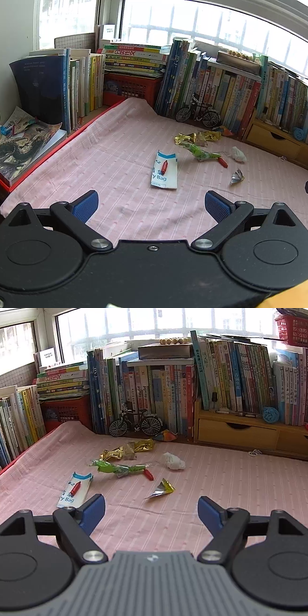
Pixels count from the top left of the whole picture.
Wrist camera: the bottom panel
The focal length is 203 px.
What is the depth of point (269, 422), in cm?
51.1
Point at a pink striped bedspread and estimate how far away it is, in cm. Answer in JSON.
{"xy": [237, 482], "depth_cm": 45.8}
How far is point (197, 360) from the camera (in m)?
0.54
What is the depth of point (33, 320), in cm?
72.9
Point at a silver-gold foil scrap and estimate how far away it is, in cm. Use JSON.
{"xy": [161, 489], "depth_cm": 45.4}
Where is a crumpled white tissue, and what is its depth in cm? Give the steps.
Position in the image: (174, 461)
Edges: (163, 457), (184, 468)
Size in pixels = sqrt((184 - 163)^2 + (468 - 457)^2) = 24 px
Actual size ≈ 6.4 cm
Distance = focal length * actual size / size in pixels = 203 * 6.4 / 24 = 54.1 cm
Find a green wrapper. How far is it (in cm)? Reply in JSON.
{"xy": [116, 468], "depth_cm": 49.7}
